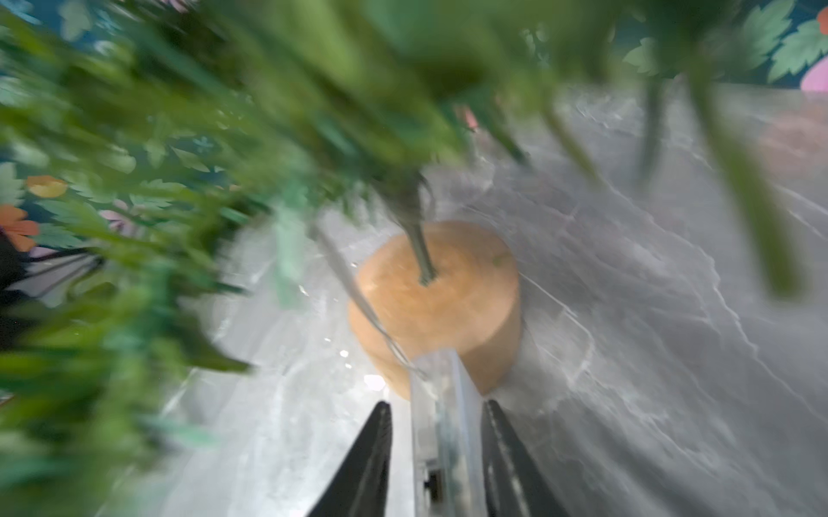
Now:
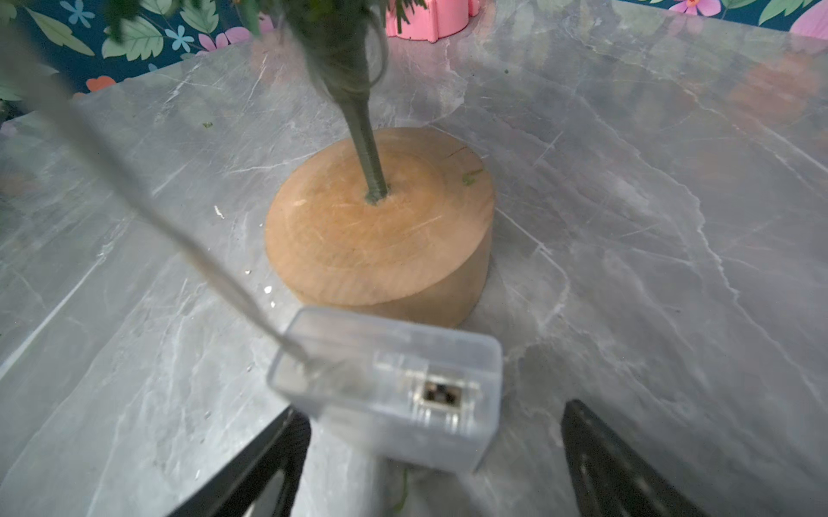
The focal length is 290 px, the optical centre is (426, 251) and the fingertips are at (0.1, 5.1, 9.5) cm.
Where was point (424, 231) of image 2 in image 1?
[465, 306]
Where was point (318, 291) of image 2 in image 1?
[389, 356]
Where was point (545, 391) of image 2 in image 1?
[576, 441]
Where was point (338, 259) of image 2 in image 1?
[402, 330]
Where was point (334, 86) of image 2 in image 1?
[402, 221]
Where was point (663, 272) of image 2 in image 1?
[681, 330]
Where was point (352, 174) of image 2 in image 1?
[408, 262]
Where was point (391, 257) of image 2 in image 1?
[441, 328]
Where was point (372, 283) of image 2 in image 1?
[428, 348]
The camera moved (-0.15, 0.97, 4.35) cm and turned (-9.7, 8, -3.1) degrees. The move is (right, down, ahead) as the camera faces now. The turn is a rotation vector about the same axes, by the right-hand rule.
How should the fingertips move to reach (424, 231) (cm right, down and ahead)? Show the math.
Same point in image 1: (465, 306)
Lens distortion: small, but non-square pixels can throw off triangulation
Depth by eye ≈ 12.5 cm
Right of the camera = (x - centre x) · depth / focal length = (424 - 426) · 12.5 / 290 = -0.1 cm
Down from the camera = (y - centre y) · depth / focal length = (231 - 251) · 12.5 / 290 = -0.9 cm
Offset = (right, down, depth) - fingertips = (-0.1, -0.9, 12.5) - (0.1, 5.1, 9.5) = (-0.2, -6.0, 3.0) cm
Between the fingers? no
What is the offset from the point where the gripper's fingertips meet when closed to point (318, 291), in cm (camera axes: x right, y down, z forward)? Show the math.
Same point in image 1: (389, 356)
Lens distortion: small
Without the rotation = (389, 356) rotated by (9.7, -8, 3.1) degrees = (345, 302)
Disparity in x = 345 - 318 = 27 px
Pixels from centre = 345 - 426 = -81 px
Depth = (focal length · move right - pixels from centre · move ahead) / disparity = (290 · (-0.15) - (-81) · 4.35) / 27 = (-43.5 - (-352.35)) / 27 = 308.85 / 27 = 11.4 cm
Right of the camera = (x - centre x) · depth / focal length = (318 - 426) · 11.4 / 290 = -4.2 cm
Down from the camera = (y - centre y) · depth / focal length = (291 - 251) · 11.4 / 290 = 1.6 cm
Offset = (right, down, depth) - fingertips = (-4.2, 1.6, 11.4) - (0.1, 5.1, 9.5) = (-4.3, -3.5, 1.9) cm
Between the fingers? no
